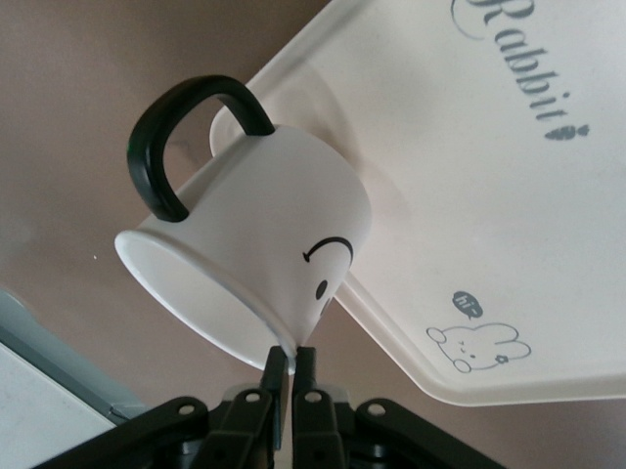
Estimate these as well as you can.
Question: What's the minimum gripper opening that fits around the white cup? [mm]
Answer: 98 mm

Question: Quick one: depth of the white cup? [mm]
Answer: 133 mm

Question: Depth reading at the tray? [mm]
Answer: 184 mm

